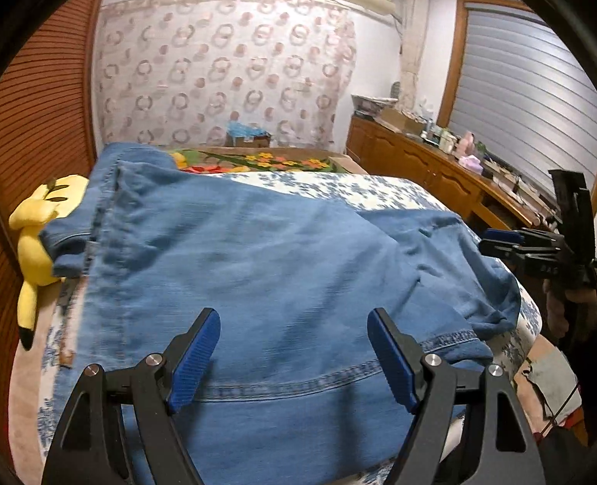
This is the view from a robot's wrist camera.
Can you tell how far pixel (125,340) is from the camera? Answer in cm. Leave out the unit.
10.8
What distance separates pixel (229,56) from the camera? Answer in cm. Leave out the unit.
141.8
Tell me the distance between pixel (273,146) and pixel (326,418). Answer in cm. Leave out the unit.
214.8
